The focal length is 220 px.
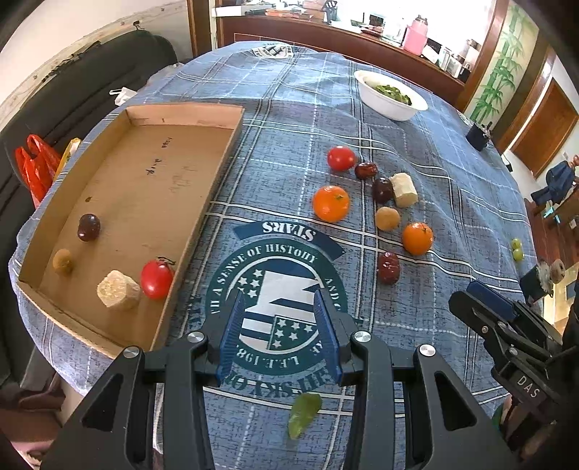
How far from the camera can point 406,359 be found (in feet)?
0.214

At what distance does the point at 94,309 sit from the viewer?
15.1 cm

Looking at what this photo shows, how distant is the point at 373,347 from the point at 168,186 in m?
0.239

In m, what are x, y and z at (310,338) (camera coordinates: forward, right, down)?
(0.166, 0.026, 0.082)

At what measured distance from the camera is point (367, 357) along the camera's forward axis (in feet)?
0.216

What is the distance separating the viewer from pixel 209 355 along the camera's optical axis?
0.071 meters

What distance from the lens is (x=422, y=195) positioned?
23.6 cm

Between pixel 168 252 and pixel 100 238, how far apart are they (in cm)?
9.2

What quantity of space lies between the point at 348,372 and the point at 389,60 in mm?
932

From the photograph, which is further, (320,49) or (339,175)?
(320,49)

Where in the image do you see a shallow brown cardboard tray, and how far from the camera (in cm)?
[217, 145], 26.0 cm

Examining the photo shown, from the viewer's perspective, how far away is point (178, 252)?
18.9cm

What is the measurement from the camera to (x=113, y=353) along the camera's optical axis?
0.361ft

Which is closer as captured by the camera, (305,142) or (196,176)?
(196,176)

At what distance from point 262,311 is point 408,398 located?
0.436ft

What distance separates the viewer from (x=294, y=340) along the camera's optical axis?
16.5 centimetres

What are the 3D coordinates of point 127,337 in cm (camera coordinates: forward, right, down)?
(14.7, -13.1, 8.7)
